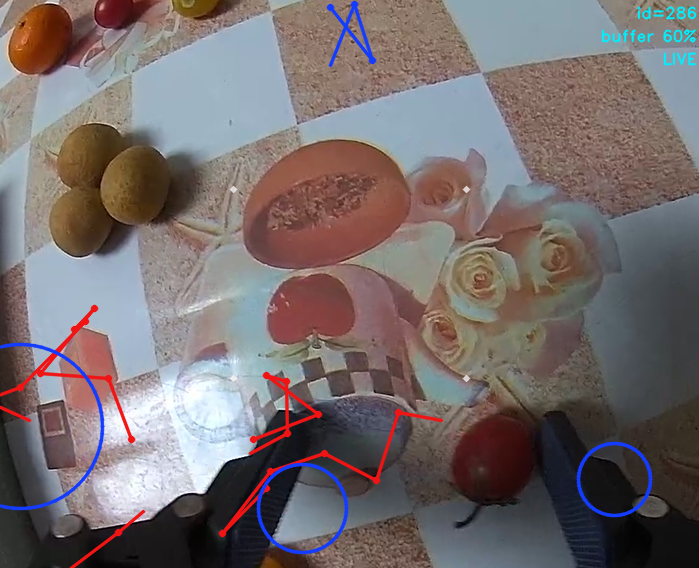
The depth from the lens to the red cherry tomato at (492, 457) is 10.1 cm.
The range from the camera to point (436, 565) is 11.2 cm.
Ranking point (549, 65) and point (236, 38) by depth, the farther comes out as point (236, 38).
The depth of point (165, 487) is 13.0 cm.
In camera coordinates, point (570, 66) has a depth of 13.5 cm.
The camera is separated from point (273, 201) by 14.1 cm.
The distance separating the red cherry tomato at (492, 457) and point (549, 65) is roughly 13.4 cm.
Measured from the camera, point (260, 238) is 13.9 cm away.
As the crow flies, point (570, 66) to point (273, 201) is 11.8 cm.
